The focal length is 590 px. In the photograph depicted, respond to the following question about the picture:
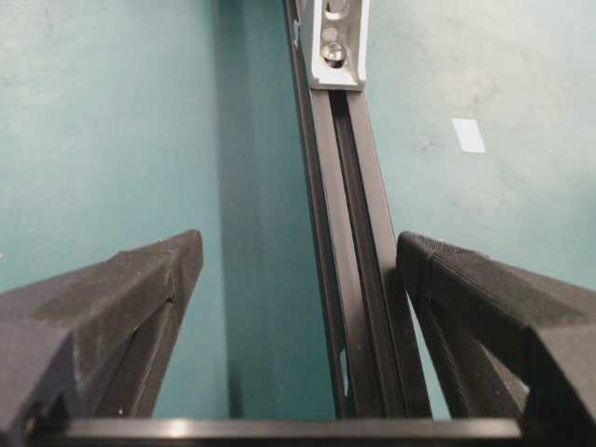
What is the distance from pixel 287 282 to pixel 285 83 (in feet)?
0.301

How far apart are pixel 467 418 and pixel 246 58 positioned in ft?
0.581

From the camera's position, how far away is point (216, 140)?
22.4 centimetres

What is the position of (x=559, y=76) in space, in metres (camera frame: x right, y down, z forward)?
(0.130, -0.069, 0.283)

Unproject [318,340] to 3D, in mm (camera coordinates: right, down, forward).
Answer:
(10, 38, 188)

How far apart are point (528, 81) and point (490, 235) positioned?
3.74 inches

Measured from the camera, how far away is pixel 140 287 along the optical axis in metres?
0.115

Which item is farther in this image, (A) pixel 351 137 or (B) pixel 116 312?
(A) pixel 351 137

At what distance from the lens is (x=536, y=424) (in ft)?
0.310

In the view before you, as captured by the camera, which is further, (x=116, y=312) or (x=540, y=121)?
(x=540, y=121)

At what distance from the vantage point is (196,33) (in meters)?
0.253

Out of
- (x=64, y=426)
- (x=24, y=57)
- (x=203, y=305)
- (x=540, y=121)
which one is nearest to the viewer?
(x=64, y=426)

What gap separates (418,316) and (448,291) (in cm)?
2.3

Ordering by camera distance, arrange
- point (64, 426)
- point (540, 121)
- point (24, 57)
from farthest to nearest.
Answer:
point (540, 121)
point (24, 57)
point (64, 426)

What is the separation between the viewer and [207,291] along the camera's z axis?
0.190 meters

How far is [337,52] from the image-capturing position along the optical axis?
7.99 inches

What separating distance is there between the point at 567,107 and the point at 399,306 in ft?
0.565

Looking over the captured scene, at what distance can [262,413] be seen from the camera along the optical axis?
6.81 inches

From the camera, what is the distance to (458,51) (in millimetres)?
280

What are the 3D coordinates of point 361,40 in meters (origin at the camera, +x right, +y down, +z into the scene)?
(0.025, -0.060, 0.198)

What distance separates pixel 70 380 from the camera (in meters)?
0.089

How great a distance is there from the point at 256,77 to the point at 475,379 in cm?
15.9
